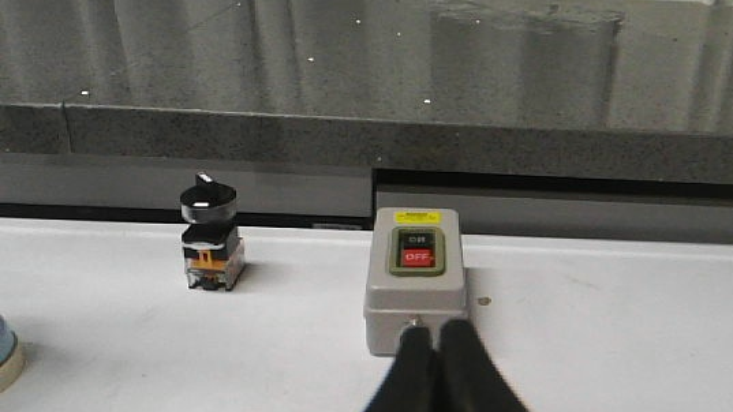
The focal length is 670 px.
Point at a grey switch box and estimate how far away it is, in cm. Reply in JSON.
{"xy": [417, 288], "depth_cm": 37.9}
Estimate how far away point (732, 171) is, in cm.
50.4
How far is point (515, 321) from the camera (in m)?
0.438
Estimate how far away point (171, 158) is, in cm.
51.4
